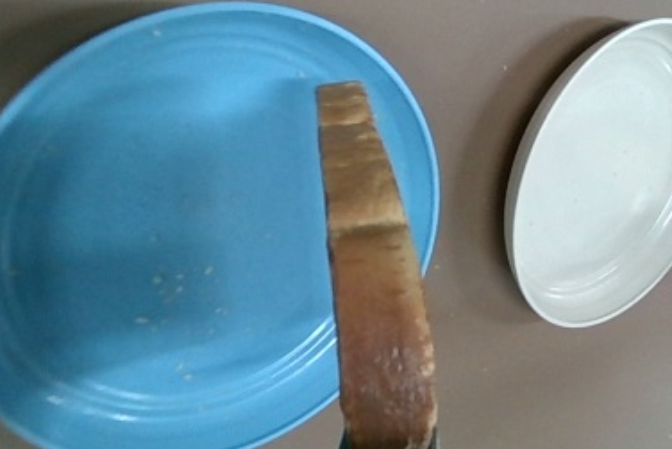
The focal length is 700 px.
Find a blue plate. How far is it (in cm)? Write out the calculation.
Position in the image: (136, 306)
Opposite edges: (38, 442), (327, 22)
Span in pixels = √((327 - 38)² + (442 - 22)²) = 510 px
Physical span ≈ 19.6 cm
Distance = focal length × physical span / span in pixels = 700 × 19.6 / 510 = 26.9 cm
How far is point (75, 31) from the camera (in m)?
0.24
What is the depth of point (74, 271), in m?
0.26
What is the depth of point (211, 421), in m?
0.31
